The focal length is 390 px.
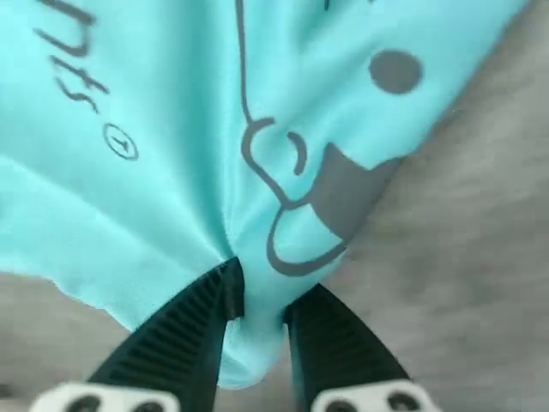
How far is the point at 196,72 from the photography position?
0.118 metres

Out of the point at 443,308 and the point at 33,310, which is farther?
the point at 33,310

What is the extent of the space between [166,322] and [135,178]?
2.43 inches

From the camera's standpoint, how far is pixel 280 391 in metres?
0.199

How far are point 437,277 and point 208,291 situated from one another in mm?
92

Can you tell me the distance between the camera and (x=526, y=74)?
0.111 metres

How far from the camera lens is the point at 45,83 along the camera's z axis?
4.98 inches

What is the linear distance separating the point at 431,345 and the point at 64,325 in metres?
0.176

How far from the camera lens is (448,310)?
16.0 centimetres

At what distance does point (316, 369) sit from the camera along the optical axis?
8.5cm

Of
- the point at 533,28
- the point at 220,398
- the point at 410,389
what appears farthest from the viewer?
the point at 220,398

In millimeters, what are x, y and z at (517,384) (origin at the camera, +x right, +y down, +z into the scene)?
(107, 81, 176)

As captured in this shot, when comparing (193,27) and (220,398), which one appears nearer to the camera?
(193,27)

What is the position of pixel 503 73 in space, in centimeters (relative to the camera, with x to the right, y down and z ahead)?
(6.4, -3.8, 11.2)

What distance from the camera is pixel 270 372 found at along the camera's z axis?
0.193 metres

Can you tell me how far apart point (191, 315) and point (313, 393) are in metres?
0.039

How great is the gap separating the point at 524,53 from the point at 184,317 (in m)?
0.118

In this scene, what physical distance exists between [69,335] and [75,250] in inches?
2.61

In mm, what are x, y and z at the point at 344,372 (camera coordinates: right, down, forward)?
(13, 36, 84)

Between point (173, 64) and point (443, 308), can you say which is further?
point (443, 308)

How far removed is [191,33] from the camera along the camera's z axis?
4.41 inches

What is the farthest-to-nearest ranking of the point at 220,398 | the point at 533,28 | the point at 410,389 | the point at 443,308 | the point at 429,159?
1. the point at 220,398
2. the point at 443,308
3. the point at 429,159
4. the point at 533,28
5. the point at 410,389

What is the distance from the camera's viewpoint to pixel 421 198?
136 mm
